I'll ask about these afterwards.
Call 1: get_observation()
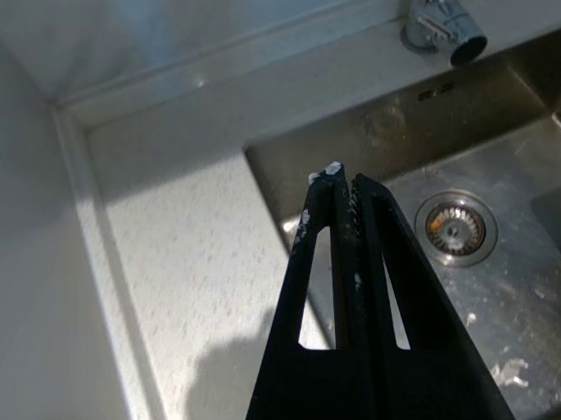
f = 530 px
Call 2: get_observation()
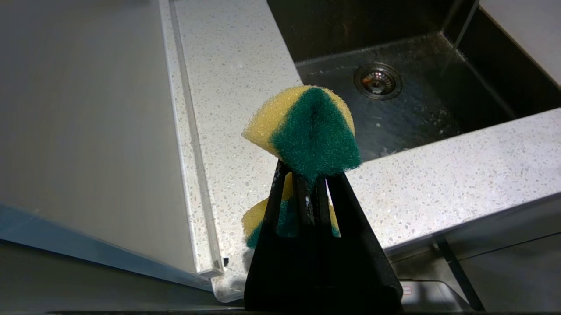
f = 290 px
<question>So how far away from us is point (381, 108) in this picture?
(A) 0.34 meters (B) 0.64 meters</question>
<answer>B</answer>
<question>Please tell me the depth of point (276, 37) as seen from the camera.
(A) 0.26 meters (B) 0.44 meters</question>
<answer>B</answer>
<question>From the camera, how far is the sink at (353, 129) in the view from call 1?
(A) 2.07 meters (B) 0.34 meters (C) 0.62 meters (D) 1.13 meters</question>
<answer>C</answer>
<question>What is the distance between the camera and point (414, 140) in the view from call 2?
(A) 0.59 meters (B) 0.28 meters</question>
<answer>A</answer>
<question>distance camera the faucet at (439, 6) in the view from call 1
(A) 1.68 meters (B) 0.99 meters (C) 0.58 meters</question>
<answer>C</answer>
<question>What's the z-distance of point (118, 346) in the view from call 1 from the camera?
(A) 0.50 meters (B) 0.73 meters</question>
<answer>A</answer>
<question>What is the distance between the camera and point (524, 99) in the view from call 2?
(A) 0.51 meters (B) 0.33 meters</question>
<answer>A</answer>
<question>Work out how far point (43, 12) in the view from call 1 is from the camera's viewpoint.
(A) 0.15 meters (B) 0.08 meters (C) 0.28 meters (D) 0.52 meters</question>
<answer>D</answer>
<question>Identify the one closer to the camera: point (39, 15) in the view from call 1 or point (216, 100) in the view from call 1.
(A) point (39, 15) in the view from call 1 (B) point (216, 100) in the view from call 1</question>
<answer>A</answer>
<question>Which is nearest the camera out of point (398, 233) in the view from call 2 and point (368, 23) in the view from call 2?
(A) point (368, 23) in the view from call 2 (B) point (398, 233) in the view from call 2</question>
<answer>B</answer>
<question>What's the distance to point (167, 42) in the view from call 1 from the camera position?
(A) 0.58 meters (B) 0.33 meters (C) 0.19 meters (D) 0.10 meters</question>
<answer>A</answer>
